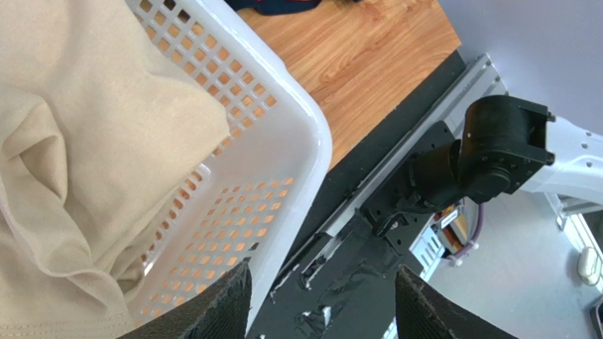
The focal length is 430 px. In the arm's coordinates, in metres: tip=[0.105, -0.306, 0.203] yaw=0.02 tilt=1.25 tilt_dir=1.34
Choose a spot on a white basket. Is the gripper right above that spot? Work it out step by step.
White basket: pixel (246, 195)
Spot straight below the gripper: (155, 308)
Offset right in the picture ≈ 0.039 m
Offset up in the picture ≈ 0.078 m
Picture right, in the arm's axes = (cos(yaw), sin(yaw)) = (cos(0.02), sin(0.02)) = (1.000, 0.020)
Picture up, in the arm's axes = (-sin(yaw), cos(yaw)) = (-0.020, 1.000)
Move = offset right × picture right + offset up × picture up = 0.039 × (1.000, 0.020) + 0.078 × (-0.020, 1.000) = (0.037, 0.079) m
Goal = tip + move = (0.105, -0.306) + (0.037, 0.079) = (0.142, -0.227) m
Distance to move = √(0.037² + 0.079²) = 0.087 m
Lined up (within 0.02 m)? 0.087 ≥ 0.02, so no
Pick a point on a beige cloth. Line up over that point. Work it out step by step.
Beige cloth: pixel (59, 127)
Spot straight below the gripper: (155, 308)
Offset right in the picture ≈ -0.081 m
Offset up in the picture ≈ 0.081 m
Picture right, in the arm's axes = (cos(yaw), sin(yaw)) = (cos(0.02), sin(0.02)) = (1.000, 0.020)
Picture up, in the arm's axes = (-sin(yaw), cos(yaw)) = (-0.020, 1.000)
Move = offset right × picture right + offset up × picture up = -0.081 × (1.000, 0.020) + 0.081 × (-0.020, 1.000) = (-0.083, 0.079) m
Goal = tip + move = (0.105, -0.306) + (-0.083, 0.079) = (0.022, -0.227) m
Distance to move = √((-0.083)² + 0.079²) = 0.115 m
Lined up before moving (within 0.02 m)? 0.115 ≥ 0.02, so no
